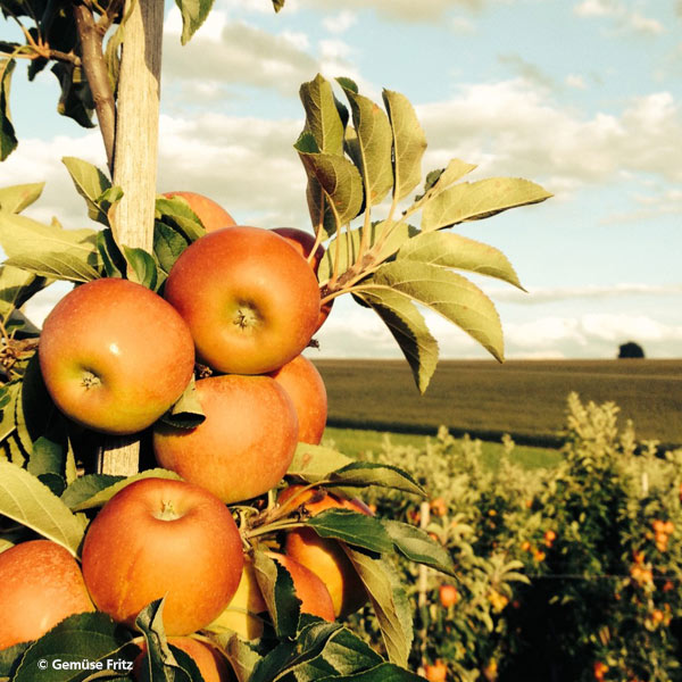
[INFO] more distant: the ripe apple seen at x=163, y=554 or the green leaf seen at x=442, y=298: The green leaf
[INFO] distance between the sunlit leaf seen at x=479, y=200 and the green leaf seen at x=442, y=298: 6 centimeters
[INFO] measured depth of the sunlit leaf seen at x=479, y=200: 60 centimeters
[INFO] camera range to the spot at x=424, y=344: 59 centimeters
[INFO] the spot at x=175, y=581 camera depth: 49 centimeters
